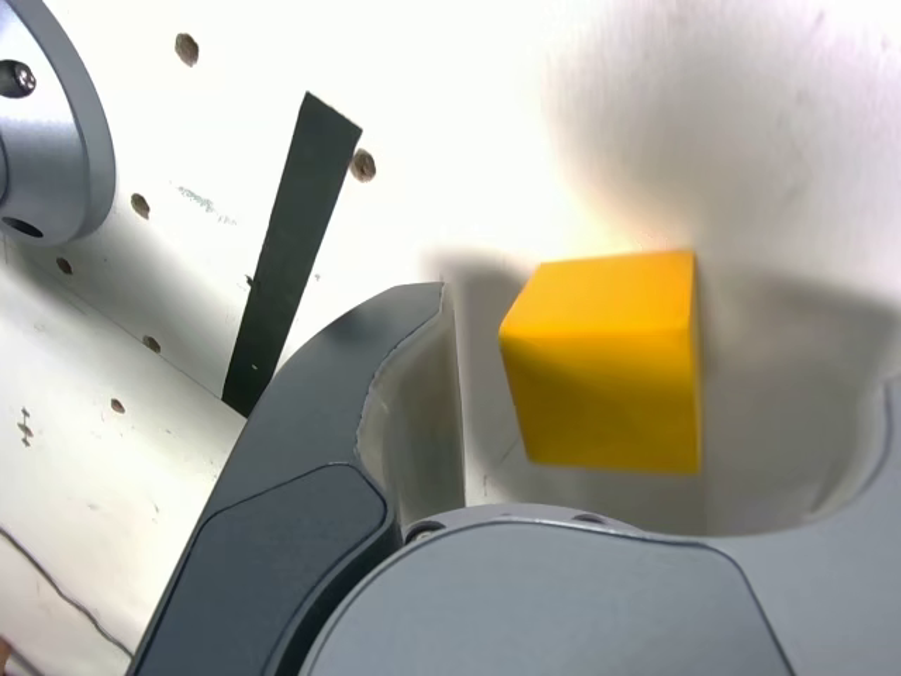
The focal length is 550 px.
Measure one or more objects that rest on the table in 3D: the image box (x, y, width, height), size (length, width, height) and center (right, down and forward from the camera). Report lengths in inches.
- yellow cube: [500, 251, 201, 222], [1.6, 1.5, 1.6], [1.6, 0.1, 5.4] in

